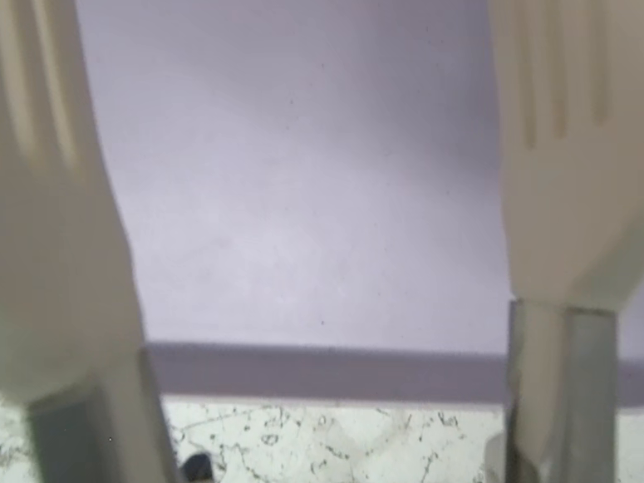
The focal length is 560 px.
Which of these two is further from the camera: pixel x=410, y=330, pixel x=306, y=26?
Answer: pixel x=410, y=330
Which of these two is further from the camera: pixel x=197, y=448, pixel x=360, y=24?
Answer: pixel x=197, y=448
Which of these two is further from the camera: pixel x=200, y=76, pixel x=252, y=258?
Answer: pixel x=252, y=258
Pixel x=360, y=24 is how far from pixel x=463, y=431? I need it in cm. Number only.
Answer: 12.6
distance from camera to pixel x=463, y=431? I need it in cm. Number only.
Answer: 18.6
